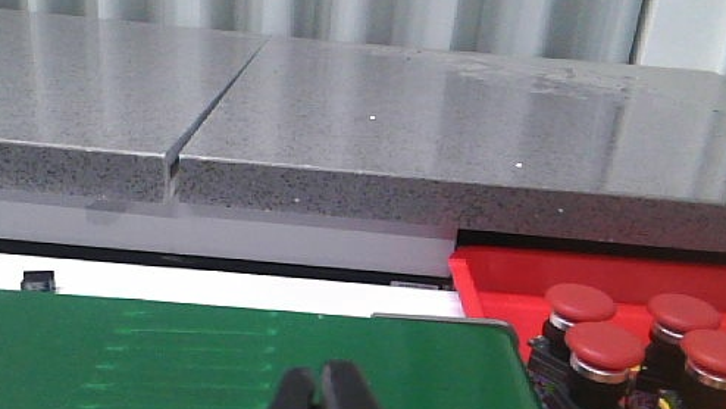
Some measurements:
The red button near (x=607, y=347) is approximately 0.035 metres in width.
